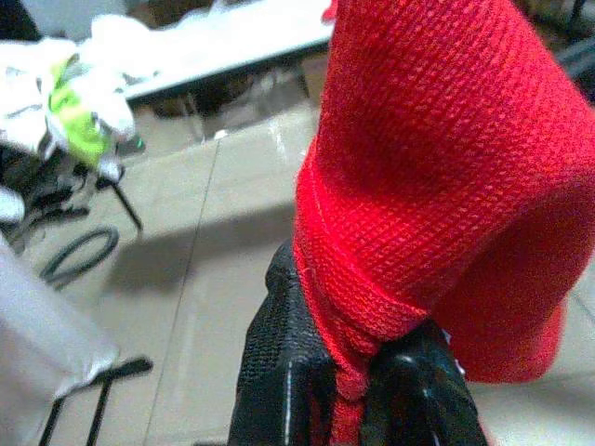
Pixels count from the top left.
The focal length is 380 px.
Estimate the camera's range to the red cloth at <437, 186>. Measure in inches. 2.1 inches
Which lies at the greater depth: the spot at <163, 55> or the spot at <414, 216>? the spot at <163, 55>
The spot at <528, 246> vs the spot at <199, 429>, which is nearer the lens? the spot at <528, 246>
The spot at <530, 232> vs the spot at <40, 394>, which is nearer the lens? the spot at <530, 232>
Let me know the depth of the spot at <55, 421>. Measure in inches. 37.5 inches
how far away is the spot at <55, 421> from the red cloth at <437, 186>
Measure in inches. 48.0 inches
